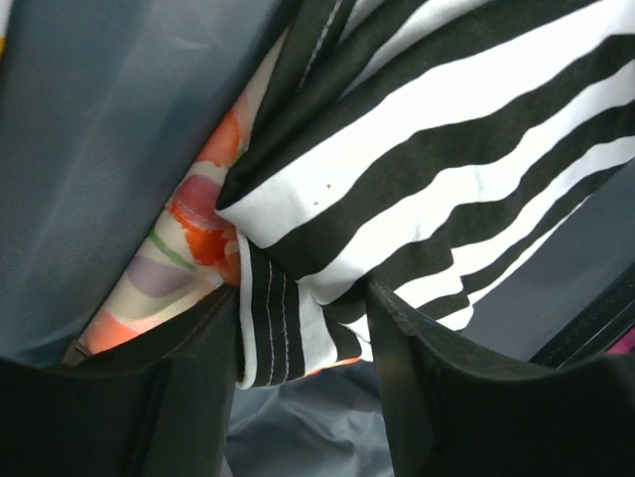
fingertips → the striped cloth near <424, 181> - 5.9 centimetres
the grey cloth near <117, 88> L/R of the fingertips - left
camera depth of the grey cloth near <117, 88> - 9.2 centimetres
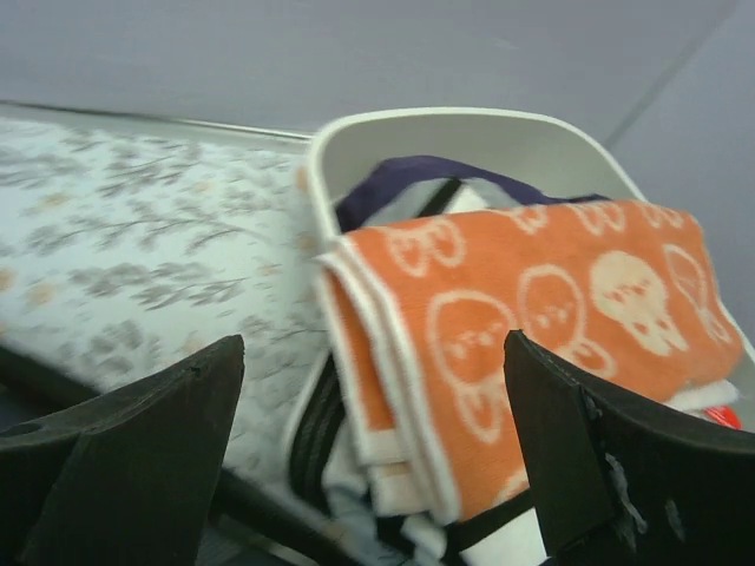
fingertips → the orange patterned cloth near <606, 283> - 16.3 centimetres
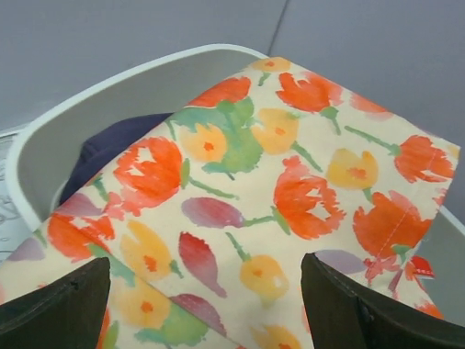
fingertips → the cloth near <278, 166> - 9.2 centimetres
